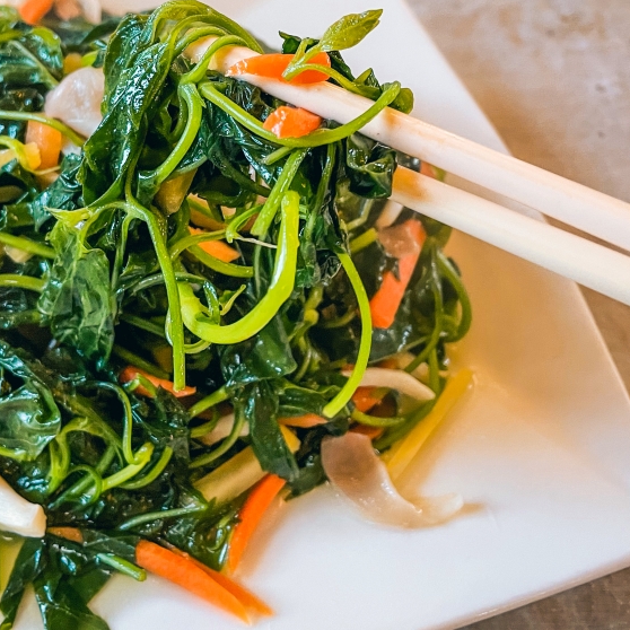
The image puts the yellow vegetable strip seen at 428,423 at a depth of 0.253 m.
